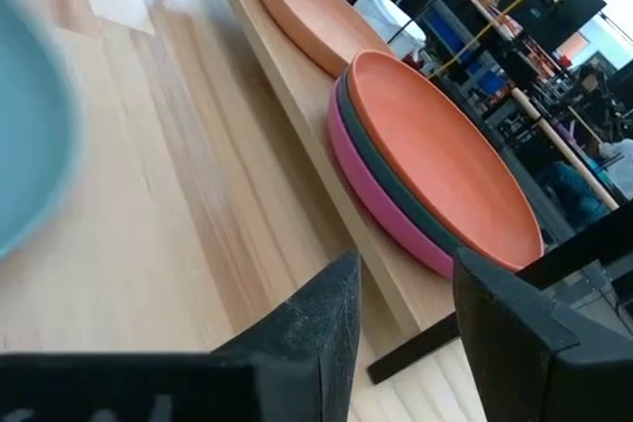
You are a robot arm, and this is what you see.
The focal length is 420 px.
Operator: fingertips—the light turquoise plate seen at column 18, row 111 distance?
Robot: about 20.0 cm
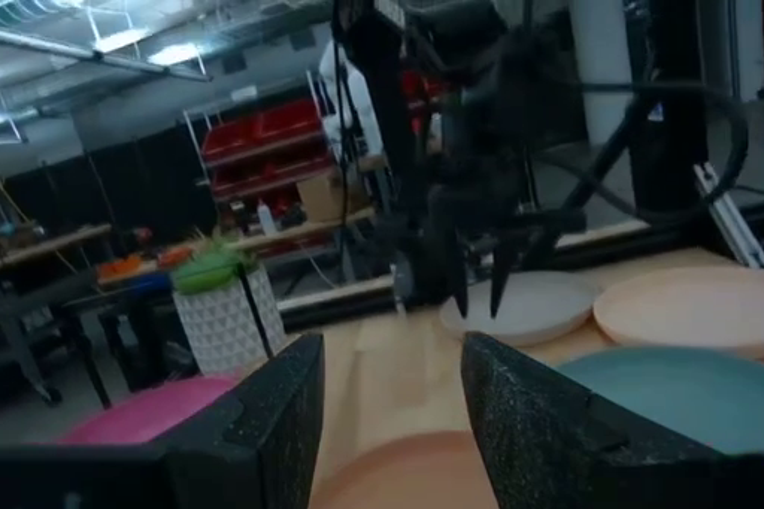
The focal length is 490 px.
Operator: fingertips—the light turquoise plate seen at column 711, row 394 distance?
Robot: about 37.1 cm
